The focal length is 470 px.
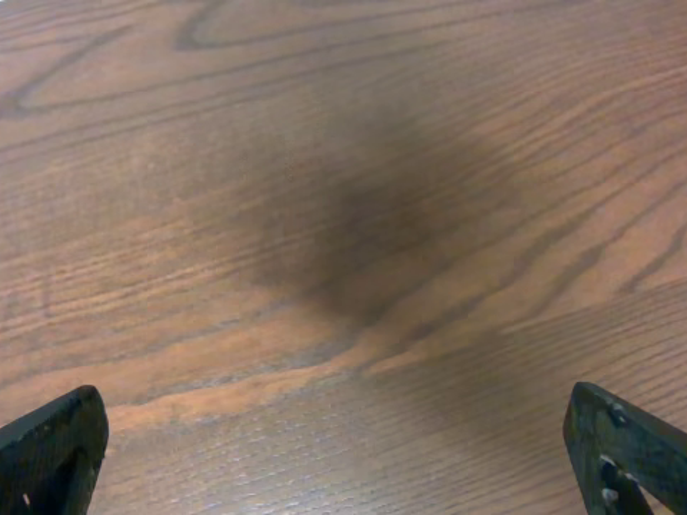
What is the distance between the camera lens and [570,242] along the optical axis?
0.859ft

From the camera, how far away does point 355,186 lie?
0.917ft

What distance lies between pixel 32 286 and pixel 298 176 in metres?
0.173

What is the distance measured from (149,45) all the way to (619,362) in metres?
0.355

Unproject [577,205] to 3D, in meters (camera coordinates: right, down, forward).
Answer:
(0.133, -0.030, 0.269)

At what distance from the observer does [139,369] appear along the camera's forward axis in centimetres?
25.1

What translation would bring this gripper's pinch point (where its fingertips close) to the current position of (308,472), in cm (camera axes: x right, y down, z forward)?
(-1.4, 7.3, 13.6)

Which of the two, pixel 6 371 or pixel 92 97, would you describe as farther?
pixel 92 97

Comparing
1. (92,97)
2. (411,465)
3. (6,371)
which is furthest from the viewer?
(92,97)

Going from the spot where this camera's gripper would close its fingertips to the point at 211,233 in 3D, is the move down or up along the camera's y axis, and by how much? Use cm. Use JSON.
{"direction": "up", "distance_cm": 4.9}

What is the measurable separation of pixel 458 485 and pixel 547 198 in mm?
163

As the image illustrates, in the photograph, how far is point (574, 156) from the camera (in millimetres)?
279

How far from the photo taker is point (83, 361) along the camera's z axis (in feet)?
0.833

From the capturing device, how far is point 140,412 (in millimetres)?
243

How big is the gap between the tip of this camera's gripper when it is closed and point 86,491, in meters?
0.047

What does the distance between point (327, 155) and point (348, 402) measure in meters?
0.147

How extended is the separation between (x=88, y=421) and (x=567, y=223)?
0.836 feet

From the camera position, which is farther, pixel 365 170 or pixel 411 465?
pixel 365 170

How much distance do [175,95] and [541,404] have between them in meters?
0.290

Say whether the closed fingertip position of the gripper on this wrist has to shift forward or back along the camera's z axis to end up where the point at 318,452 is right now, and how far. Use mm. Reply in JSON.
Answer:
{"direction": "forward", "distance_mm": 139}

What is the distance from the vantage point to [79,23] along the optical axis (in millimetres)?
333

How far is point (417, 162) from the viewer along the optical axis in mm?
283

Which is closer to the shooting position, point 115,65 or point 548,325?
point 548,325

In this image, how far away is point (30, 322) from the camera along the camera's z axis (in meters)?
0.262

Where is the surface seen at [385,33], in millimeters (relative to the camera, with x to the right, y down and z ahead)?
(29, -153, 316)

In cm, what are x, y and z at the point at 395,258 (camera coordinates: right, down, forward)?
(2.9, 0.0, 26.4)

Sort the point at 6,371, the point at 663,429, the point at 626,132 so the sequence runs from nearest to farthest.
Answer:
the point at 663,429, the point at 6,371, the point at 626,132
